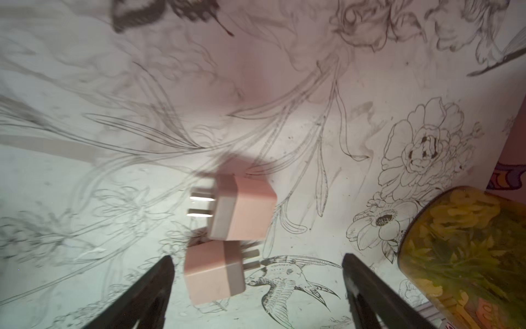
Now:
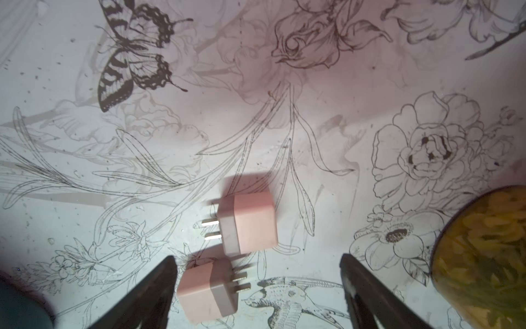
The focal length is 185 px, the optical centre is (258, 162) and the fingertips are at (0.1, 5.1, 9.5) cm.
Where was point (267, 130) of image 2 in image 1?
[306, 103]
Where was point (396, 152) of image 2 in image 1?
[402, 145]
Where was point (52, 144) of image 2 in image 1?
[22, 61]
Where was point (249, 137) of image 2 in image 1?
[287, 107]
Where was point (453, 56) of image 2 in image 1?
[460, 70]
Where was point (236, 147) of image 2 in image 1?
[272, 115]
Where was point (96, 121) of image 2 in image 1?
[102, 43]
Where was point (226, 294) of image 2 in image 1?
[239, 273]
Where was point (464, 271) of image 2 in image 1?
[428, 251]
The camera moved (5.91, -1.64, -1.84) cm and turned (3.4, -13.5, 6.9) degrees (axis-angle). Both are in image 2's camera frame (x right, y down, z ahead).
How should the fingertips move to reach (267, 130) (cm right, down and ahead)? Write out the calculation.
In image 1: (306, 103)
Lens distortion: small
Without the rotation = (306, 103) rotated by (-3.4, 13.5, -6.9) degrees = (347, 102)
Disparity in x = 347 - 267 = 80 px
Pixels from centre = 347 - 258 = 89 px
Depth = (focal length × move right - pixels from centre × move ahead) / disparity = (185 × 5.91 - 89 × (-1.84)) / 80 = (1093.35 - (-163.76)) / 80 = 1257.11 / 80 = 15.7 cm
Right of the camera ≈ 0.7 cm
Down from the camera ≈ -2.5 cm
Offset = (right, down, depth) - fingertips = (0.7, -2.5, 15.7) - (0.1, 5.1, 9.5) = (0.6, -7.6, 6.2) cm
Between the fingers? no
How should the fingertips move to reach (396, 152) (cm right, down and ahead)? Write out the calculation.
In image 1: (402, 145)
Lens distortion: small
Without the rotation = (402, 145) rotated by (-3.4, 13.5, -6.9) degrees = (484, 129)
Disparity in x = 484 - 396 = 88 px
Pixels from centre = 484 - 258 = 226 px
Depth = (focal length × move right - pixels from centre × move ahead) / disparity = (185 × 5.91 - 226 × (-1.84)) / 88 = (1093.35 - (-415.84)) / 88 = 1509.19 / 88 = 17.1 cm
Right of the camera = (x - centre x) × depth / focal length = (396 - 258) × 17.1 / 185 = 12.8 cm
Down from the camera = (y - centre y) × depth / focal length = (152 - 162) × 17.1 / 185 = -0.9 cm
Offset = (right, down, depth) - fingertips = (12.8, -0.9, 17.1) - (0.1, 5.1, 9.5) = (12.7, -6.0, 7.6) cm
Between the fingers? no
